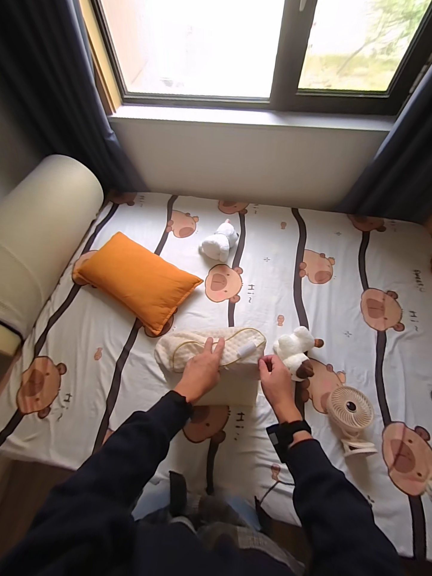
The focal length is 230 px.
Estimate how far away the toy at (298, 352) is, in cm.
98.8
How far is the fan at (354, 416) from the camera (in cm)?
86.8
